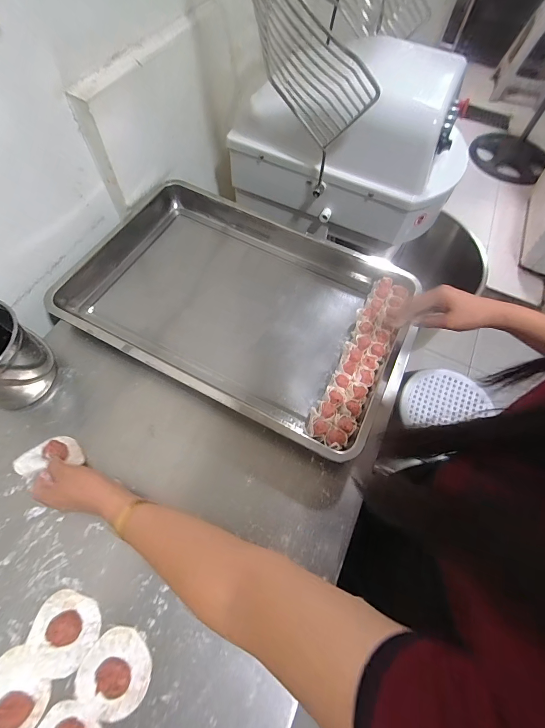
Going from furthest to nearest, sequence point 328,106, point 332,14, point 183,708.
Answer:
1. point 332,14
2. point 328,106
3. point 183,708

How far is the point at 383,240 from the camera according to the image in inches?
31.76

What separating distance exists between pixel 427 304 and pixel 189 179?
24.49 inches

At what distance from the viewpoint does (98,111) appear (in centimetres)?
52.0

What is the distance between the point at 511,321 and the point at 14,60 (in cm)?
73.4

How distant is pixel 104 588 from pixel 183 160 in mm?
816

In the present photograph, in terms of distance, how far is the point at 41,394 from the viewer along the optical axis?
1.846ft

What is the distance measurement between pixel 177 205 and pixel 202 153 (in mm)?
162

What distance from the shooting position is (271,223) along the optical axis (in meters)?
0.681

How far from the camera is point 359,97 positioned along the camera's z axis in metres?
0.558

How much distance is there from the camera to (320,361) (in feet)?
1.991

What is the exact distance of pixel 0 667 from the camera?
413 mm

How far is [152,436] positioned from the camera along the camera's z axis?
531 mm

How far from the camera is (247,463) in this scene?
52.5 centimetres

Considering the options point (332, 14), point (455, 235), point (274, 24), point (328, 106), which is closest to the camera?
point (274, 24)

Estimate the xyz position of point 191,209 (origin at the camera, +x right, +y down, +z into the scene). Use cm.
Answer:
(-18.4, -35.2, 74.9)

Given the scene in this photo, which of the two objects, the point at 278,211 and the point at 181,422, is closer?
the point at 181,422

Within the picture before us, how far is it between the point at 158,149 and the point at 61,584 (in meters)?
0.768

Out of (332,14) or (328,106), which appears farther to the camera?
(332,14)

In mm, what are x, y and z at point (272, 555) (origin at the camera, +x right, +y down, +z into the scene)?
(0, 177, 317)

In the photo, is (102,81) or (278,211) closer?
(102,81)

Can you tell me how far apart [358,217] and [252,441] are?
57.5 cm

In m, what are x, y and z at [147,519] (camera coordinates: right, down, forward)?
(-0.137, 0.169, 0.374)
